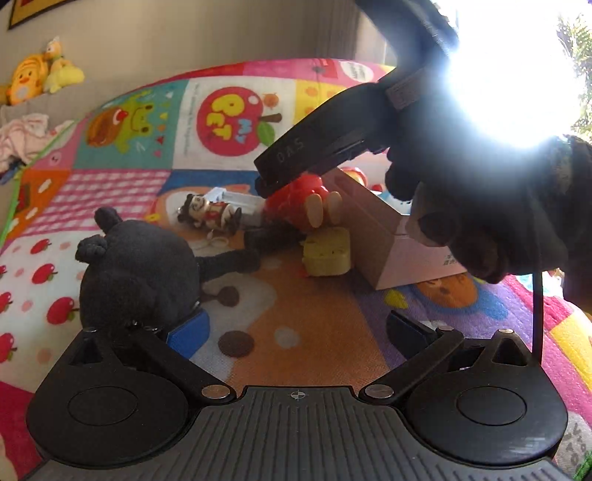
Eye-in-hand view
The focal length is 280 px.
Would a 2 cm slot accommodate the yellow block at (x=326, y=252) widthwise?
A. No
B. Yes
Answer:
A
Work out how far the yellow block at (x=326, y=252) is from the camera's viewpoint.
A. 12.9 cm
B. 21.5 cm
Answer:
B
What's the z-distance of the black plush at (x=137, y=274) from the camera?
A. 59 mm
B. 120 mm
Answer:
B
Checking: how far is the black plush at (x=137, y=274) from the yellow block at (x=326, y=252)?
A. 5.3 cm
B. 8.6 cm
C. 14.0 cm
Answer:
C
